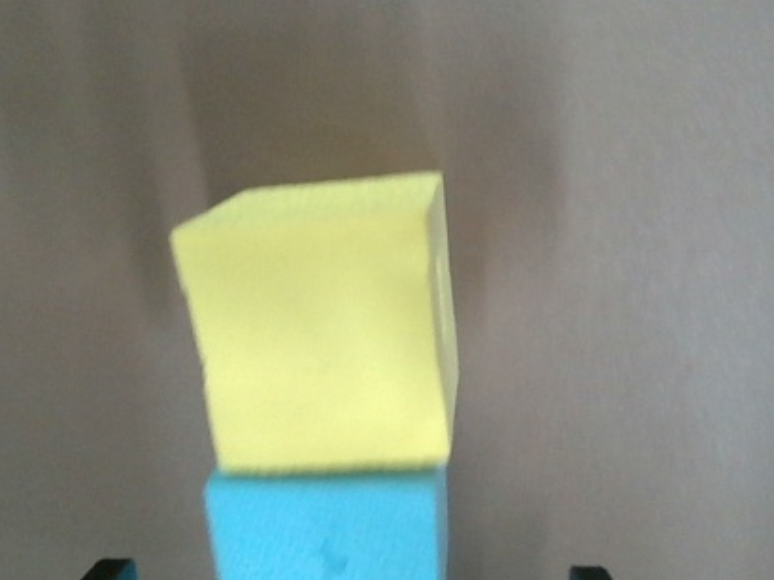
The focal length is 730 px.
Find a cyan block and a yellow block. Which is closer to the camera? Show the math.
Cyan block: at (329, 567), depth ≈ 18.5 cm
Yellow block: at (325, 322), depth ≈ 16.3 cm
Depths: 16.3 < 18.5
Closer to the camera: yellow block
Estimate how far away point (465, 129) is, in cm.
20.5
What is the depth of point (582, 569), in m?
0.147
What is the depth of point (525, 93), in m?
0.200
